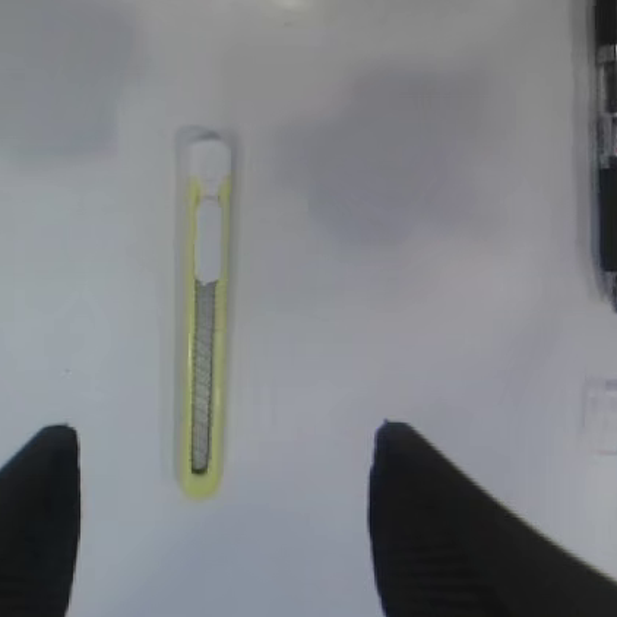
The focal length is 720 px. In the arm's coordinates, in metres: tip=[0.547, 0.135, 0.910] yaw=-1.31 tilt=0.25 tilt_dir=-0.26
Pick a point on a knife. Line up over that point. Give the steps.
Knife: at (205, 318)
Where the gripper would land: (172, 314)
Error right in the picture ≈ 0.011 m
Error up in the picture ≈ -0.001 m
Picture right, in the arm's axes = (cos(yaw), sin(yaw)) = (cos(-1.31), sin(-1.31)) = (0.258, -0.966)
Picture up, in the arm's axes = (-sin(yaw), cos(yaw)) = (0.966, 0.258)
Move = error right × picture right + error up × picture up = 0.011 × (0.258, -0.966) + (-0.001) × (0.966, 0.258) = (0.002, -0.011) m
Target = tip + move = (0.547, 0.135) + (0.002, -0.011) = (0.549, 0.124) m
Distance to move = √(0.002² + (-0.011)²) = 0.011 m
Lined up to begin with (within 0.02 m)? 0.011 < 0.02, so yes
